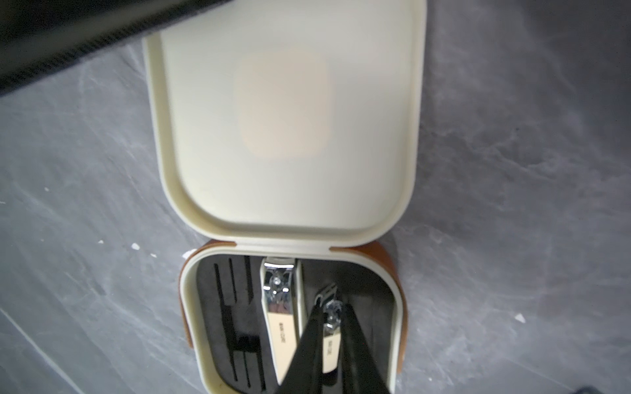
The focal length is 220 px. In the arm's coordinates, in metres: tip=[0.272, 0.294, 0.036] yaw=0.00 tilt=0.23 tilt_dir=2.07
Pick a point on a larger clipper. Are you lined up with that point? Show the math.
Larger clipper: pixel (278, 307)
Where the gripper would land: (323, 311)
Offset right in the picture ≈ -0.021 m
Offset up in the picture ≈ -0.001 m
Picture right, in the arm's axes = (cos(yaw), sin(yaw)) = (cos(0.00), sin(0.00)) = (1.000, 0.000)
Picture up, in the arm's axes = (-sin(yaw), cos(yaw)) = (0.000, 1.000)
Move = offset right × picture right + offset up × picture up = -0.021 × (1.000, 0.000) + (-0.001) × (0.000, 1.000) = (-0.021, -0.001) m
Goal = tip + move = (0.272, 0.294) + (-0.021, -0.001) = (0.251, 0.293) m
Length of the move = √((-0.021)² + (-0.001)²) = 0.021 m
Lined up (within 0.02 m)? 0.021 ≥ 0.02, so no
